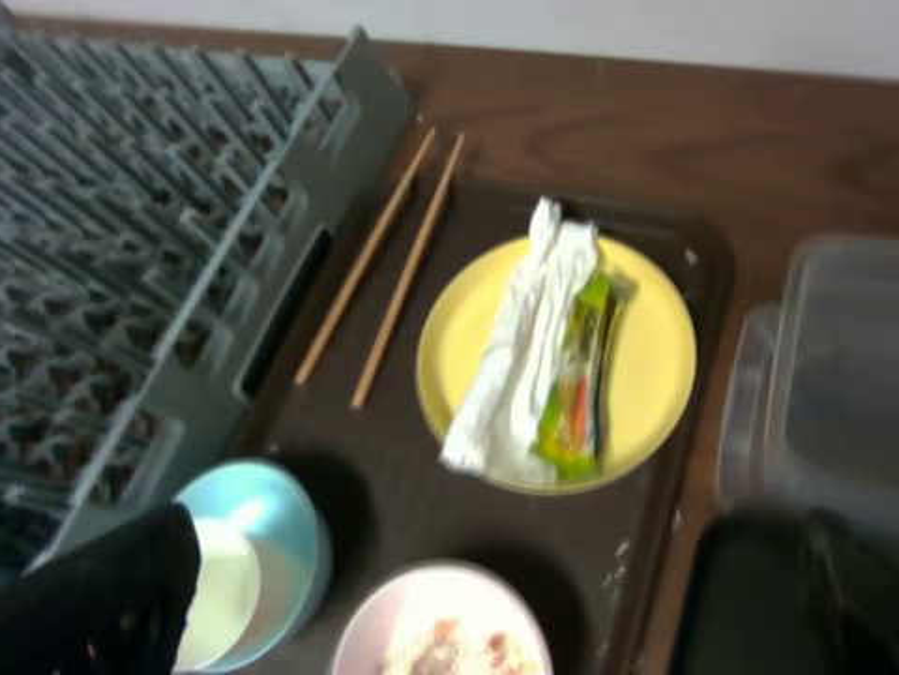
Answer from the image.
**Give the along-axis distance from the fingertip plane to the plate at (654, 347). (in metres) A rough figure will do.**
0.30

**Measure the sideways offset of the plate at (654, 347) from the jaws. (in metres) A rough figure will do. Use signs: + is right.**
0.11

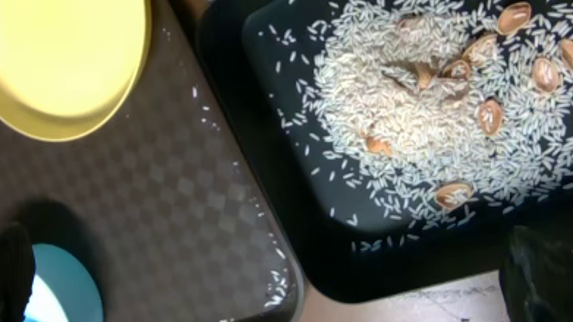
**Give the along-axis distance from the fingertip plane to the plate at (49, 2). (in metres) A rough figure will do.**
0.28

**Measure the sideways offset of the plate at (49, 2) from the jaws. (in metres) A rough figure will do. Count right as positive.**
-0.16

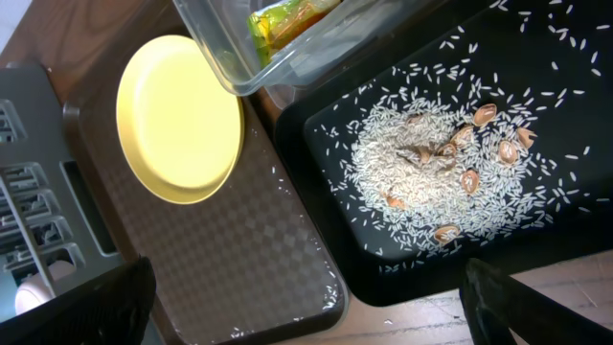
**Give the along-axis distance from the fingertip plane to the plate at (179, 114). (in metres) A rough figure will do.**
0.28

**Measure the sideways offset of the plate at (179, 114) from the jaws. (in metres) A rough figure will do. Positive means right.**
-0.15

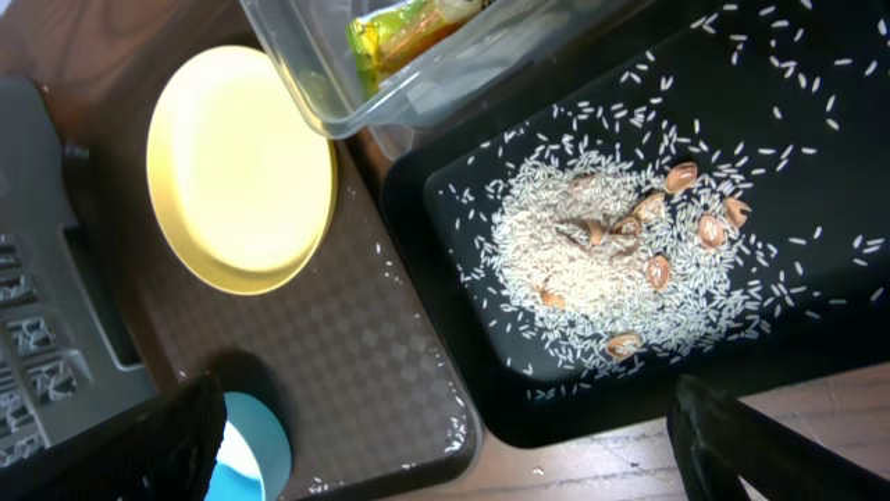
**Give the along-axis distance from the fingertip plane to the plate at (239, 160). (in metres) A rough figure will do.**
0.28

**Measure the sideways offset of the plate at (239, 160) from the jaws. (in metres) A rough figure will do. Use signs: + is right.**
-0.16

